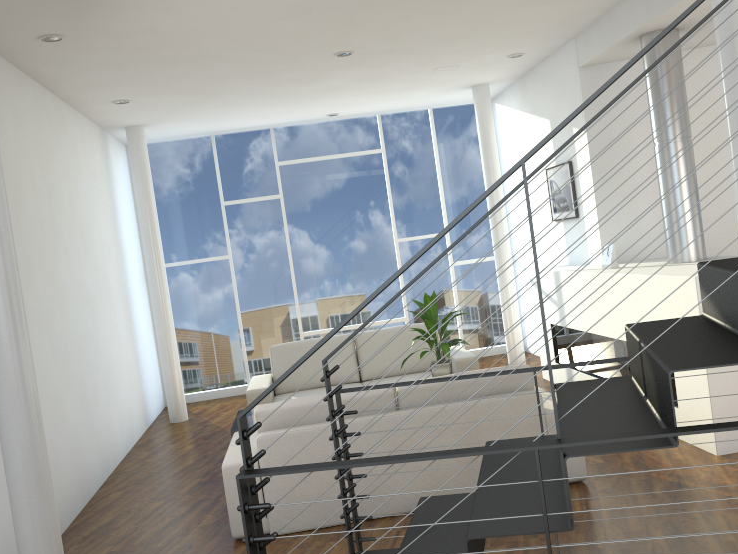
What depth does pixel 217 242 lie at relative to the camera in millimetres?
8235

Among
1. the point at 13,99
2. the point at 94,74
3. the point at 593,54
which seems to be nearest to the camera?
the point at 13,99

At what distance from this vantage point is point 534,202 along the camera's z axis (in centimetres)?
746

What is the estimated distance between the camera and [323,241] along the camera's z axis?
8.33 meters

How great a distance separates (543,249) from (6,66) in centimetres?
441

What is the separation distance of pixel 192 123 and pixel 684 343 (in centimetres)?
579

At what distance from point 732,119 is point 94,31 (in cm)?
294

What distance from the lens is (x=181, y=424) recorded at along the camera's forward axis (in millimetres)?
7078

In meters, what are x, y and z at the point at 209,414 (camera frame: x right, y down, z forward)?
(-1.32, 1.14, 7.37)

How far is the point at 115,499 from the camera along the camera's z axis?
4931 millimetres

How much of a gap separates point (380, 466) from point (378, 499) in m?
0.15

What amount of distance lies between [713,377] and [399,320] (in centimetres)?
450

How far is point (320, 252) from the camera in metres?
8.34

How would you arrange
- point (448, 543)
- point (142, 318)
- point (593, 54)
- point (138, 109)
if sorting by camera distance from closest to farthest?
1. point (448, 543)
2. point (593, 54)
3. point (138, 109)
4. point (142, 318)

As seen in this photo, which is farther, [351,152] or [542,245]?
[351,152]

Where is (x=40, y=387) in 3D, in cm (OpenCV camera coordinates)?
(-161, 54, 438)

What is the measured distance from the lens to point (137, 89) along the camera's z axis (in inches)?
227

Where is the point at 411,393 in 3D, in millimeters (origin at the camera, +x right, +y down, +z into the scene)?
(190, 520, 3949)

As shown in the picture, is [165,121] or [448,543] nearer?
[448,543]

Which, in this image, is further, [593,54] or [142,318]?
[142,318]

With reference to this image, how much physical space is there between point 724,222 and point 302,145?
12.9 ft

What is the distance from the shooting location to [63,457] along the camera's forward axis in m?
4.61

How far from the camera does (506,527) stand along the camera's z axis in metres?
2.05
